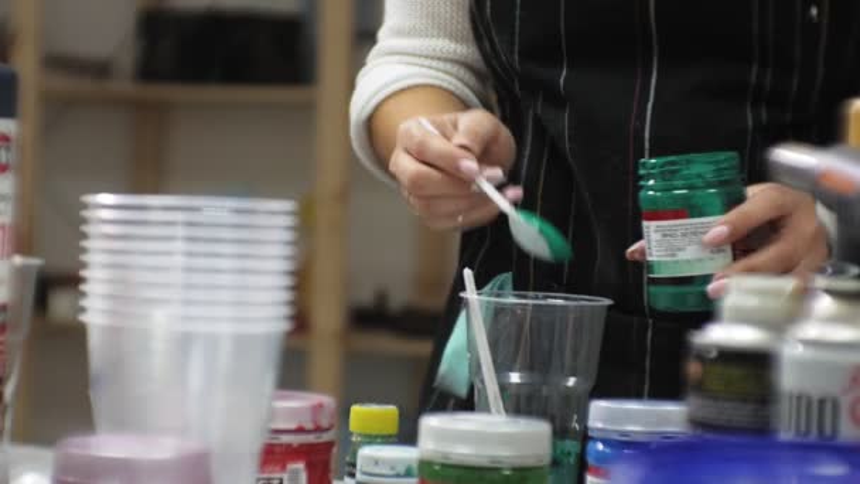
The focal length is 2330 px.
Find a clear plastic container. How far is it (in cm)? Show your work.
Position in the image: (188, 203)
Opposite edges: (81, 197), (296, 205)
Size in the image = √((296 − 81)² + (205 − 197)²) = 215 px
Real size ≈ 10.4 cm
Distance from the camera = focal length × real size ÷ size in the image = 2330 × 10.4 ÷ 215 = 112.7 cm
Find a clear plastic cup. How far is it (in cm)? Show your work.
Position in the image: (186, 232)
Opposite edges: (81, 229), (296, 235)
Size in the image = √((296 − 81)² + (235 − 229)²) = 215 px
Real size ≈ 10.4 cm
Distance from the camera = focal length × real size ÷ size in the image = 2330 × 10.4 ÷ 215 = 112.7 cm
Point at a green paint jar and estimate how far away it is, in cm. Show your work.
Position in the image: (685, 225)
Opposite edges: (673, 312), (698, 153)
Size in the image = √((698 − 673)² + (312 − 153)²) = 161 px
Real size ≈ 8.7 cm
Distance from the camera = focal length × real size ÷ size in the image = 2330 × 8.7 ÷ 161 = 125.9 cm
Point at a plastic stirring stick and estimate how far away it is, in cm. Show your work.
Position in the image: (522, 221)
Opposite edges: (419, 121), (566, 261)
Size in the image = √((566 − 419)² + (261 − 121)²) = 203 px
Real size ≈ 11.1 cm
Distance from the camera = focal length × real size ÷ size in the image = 2330 × 11.1 ÷ 203 = 127.4 cm
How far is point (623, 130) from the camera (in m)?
1.482
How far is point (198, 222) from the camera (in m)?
1.120
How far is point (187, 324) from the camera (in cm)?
111.3
